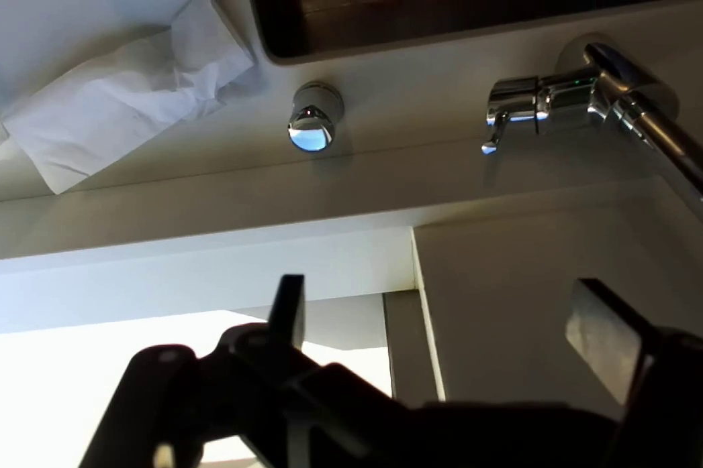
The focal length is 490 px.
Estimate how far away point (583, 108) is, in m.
0.380
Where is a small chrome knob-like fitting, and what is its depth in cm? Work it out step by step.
Position in the image: (317, 101)
Edge pixels: (292, 112), (338, 122)
Apparent size = √((338 - 292)² + (122 - 112)²) = 47 px
Actual size ≈ 4.0 cm
Depth = focal length · actual size / apparent size = 490 · 4.0 / 47 = 41.7 cm
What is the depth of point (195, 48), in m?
0.397
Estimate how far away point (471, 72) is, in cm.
44.2
